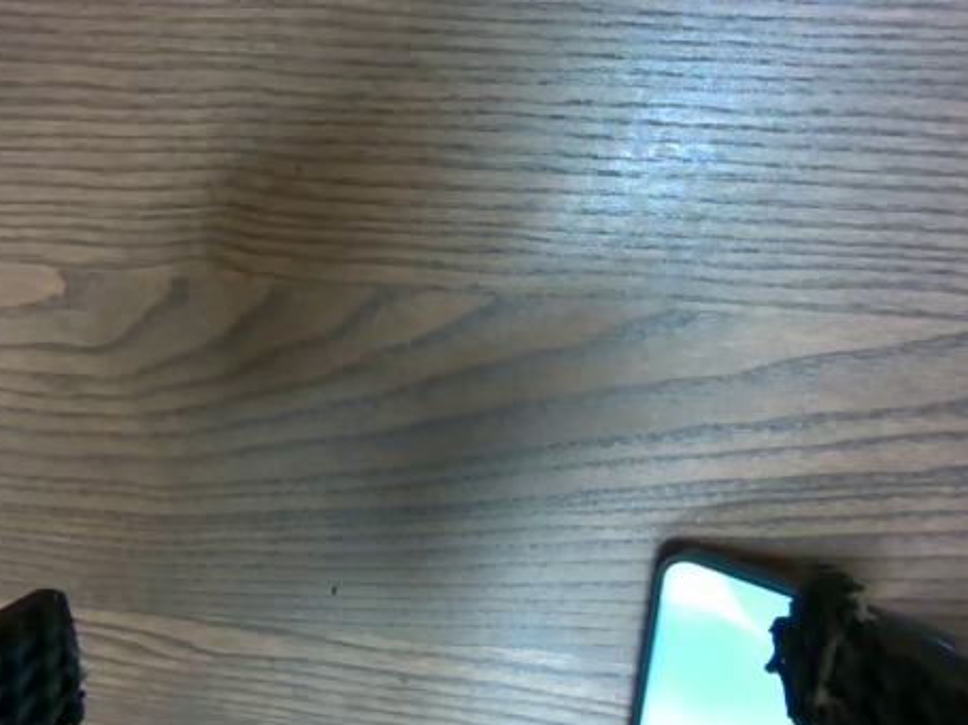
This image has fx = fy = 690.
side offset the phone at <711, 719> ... 10 cm right.
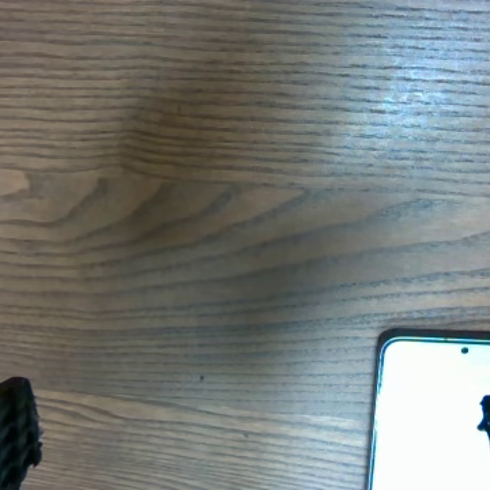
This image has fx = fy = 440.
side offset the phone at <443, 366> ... 9 cm right.
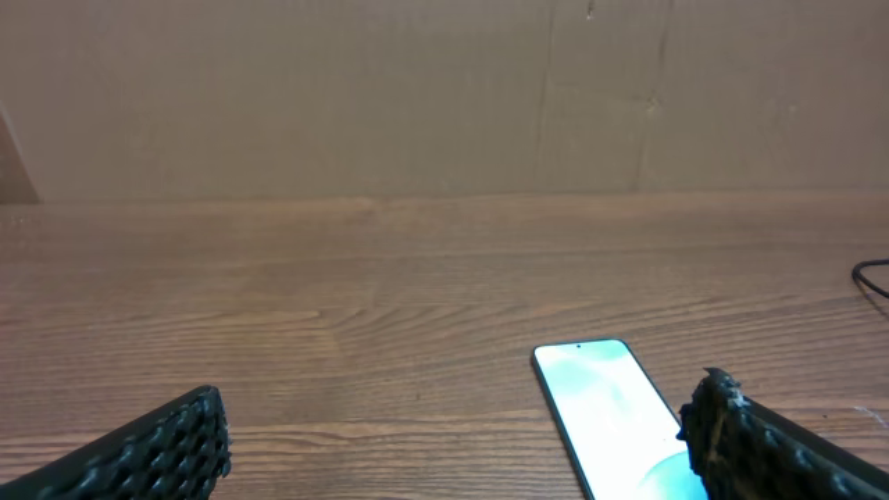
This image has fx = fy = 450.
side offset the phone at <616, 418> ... 11 cm right.
